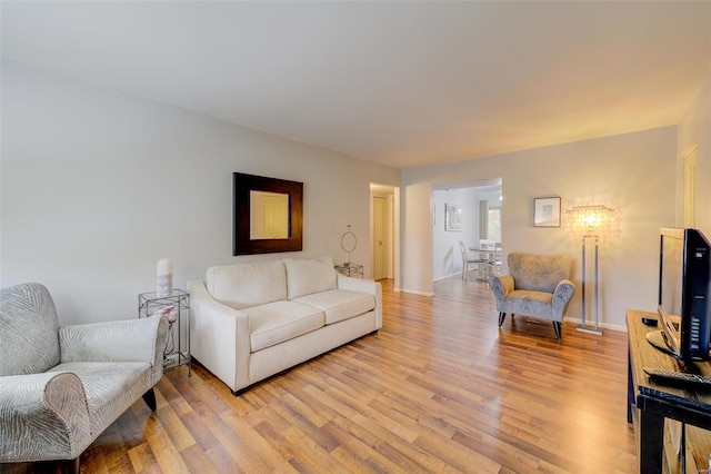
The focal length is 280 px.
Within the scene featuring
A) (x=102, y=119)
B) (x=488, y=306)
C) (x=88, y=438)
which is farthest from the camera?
(x=488, y=306)

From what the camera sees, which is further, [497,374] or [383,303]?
[383,303]

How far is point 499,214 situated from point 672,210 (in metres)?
5.71

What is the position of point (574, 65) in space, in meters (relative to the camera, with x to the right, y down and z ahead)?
(1.54, -1.20, 1.97)

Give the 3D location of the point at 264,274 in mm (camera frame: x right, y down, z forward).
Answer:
(-975, 401, 3031)

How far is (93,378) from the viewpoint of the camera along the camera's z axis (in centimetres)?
158

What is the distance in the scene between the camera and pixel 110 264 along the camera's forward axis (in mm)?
2342

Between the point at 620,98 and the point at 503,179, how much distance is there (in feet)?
6.08

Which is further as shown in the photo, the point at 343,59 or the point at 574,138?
the point at 574,138

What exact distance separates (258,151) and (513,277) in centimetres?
371

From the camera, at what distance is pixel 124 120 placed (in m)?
2.40

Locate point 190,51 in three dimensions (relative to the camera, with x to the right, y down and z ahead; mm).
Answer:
(-1077, -1207, 1837)

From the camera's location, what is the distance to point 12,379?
3.96 feet

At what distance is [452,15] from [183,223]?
108 inches

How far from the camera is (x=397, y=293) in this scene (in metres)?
5.53

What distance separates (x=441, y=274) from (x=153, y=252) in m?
6.24

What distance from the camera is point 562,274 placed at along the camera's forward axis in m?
3.55

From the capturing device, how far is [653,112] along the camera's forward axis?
2.80 meters

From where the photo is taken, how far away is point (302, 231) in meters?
3.76

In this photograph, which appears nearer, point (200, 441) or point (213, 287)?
point (200, 441)

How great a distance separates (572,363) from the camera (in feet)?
8.63

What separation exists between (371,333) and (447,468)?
6.35 ft

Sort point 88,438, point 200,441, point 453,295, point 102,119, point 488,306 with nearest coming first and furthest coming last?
point 88,438 < point 200,441 < point 102,119 < point 488,306 < point 453,295
